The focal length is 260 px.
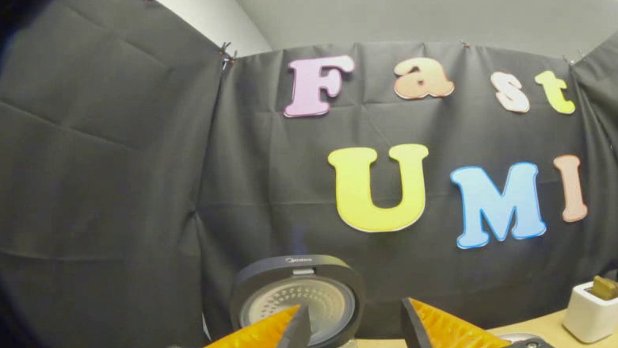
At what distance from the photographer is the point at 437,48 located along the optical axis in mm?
981

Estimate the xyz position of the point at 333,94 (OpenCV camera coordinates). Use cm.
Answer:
(9.5, -37.2, 99.6)

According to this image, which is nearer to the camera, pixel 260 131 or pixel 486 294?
pixel 486 294

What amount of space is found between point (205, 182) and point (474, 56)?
139.6 centimetres

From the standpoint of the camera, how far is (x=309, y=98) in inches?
40.16

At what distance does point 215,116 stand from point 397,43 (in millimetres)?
968

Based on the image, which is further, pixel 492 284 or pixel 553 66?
pixel 553 66

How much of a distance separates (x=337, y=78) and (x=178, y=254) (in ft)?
3.356

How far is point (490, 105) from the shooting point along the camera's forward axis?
0.810m

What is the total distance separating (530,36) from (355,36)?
2.162m

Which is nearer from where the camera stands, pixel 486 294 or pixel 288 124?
pixel 486 294

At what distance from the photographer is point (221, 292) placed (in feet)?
2.717

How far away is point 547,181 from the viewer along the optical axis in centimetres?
64.5

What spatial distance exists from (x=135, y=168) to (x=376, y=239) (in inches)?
33.87

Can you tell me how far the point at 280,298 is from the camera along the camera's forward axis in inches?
14.18

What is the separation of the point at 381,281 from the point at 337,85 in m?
0.880

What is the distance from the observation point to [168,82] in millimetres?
881

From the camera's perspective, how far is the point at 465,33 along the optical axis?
6.682 feet

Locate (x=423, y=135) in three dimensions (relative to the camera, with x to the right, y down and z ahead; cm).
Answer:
(41.4, -16.1, 84.6)

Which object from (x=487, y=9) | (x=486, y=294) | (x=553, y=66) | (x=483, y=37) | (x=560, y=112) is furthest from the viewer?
(x=483, y=37)

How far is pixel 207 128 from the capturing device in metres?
1.064

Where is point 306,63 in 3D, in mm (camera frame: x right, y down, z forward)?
(-32, -590, 1098)

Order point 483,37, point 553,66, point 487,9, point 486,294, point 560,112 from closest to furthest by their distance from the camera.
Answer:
point 486,294
point 560,112
point 553,66
point 487,9
point 483,37
